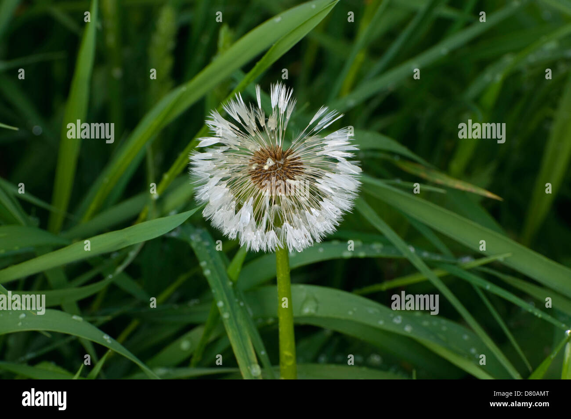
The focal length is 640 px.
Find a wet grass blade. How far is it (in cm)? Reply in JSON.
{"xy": [434, 282], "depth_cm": 18.5}
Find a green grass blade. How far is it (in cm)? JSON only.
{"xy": [379, 319], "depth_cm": 18.7}
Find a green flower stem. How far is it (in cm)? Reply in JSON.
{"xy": [285, 316], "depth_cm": 15.7}
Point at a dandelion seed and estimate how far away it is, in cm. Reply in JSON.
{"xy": [274, 174], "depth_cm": 15.1}
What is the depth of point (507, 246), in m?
0.190
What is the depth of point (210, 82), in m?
0.191
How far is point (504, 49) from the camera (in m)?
0.279
